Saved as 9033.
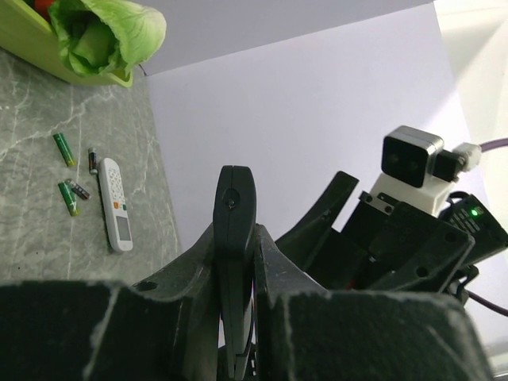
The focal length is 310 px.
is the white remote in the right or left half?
left
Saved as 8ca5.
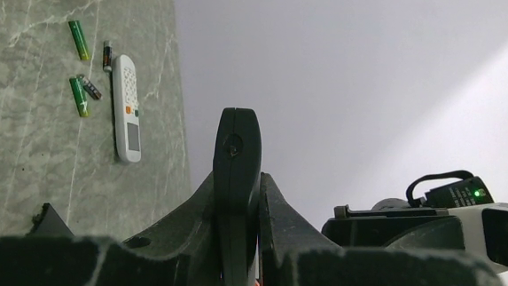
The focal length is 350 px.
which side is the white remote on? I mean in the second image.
left
